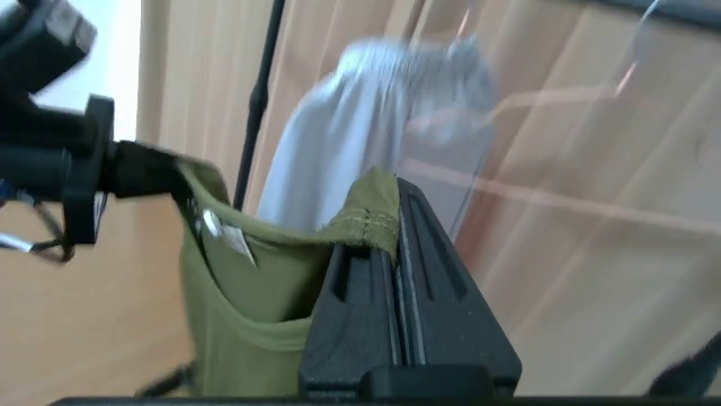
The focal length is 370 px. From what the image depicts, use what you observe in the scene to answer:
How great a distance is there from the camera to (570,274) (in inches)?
25.90

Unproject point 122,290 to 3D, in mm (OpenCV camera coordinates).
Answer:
(-719, 262, 1110)

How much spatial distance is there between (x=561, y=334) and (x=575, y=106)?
0.421m

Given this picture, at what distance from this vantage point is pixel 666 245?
0.568 metres

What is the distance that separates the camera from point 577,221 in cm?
63.0

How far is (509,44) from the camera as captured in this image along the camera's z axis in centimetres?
62.2

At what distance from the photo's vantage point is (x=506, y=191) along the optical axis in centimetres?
68.8

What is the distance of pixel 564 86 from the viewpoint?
23.24 inches

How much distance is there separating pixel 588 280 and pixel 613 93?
318 millimetres

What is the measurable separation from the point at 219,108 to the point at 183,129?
213mm

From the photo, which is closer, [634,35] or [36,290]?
[634,35]

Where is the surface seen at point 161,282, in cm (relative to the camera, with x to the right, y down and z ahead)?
(-63.0, 25.0, 117.1)

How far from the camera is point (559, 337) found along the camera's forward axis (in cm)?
69.7

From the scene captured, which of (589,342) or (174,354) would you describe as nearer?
(589,342)

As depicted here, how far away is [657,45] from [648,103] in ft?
0.261

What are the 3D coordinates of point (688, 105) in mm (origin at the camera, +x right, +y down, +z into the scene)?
(471, -141, 513)

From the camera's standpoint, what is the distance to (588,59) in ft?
1.848

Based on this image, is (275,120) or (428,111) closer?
(428,111)

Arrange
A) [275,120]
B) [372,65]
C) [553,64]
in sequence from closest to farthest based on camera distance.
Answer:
[372,65]
[553,64]
[275,120]

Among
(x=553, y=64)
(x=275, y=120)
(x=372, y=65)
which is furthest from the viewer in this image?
(x=275, y=120)

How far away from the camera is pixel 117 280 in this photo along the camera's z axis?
1.135 metres

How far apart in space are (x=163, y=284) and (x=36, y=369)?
1.170ft

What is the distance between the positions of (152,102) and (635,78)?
1351 millimetres
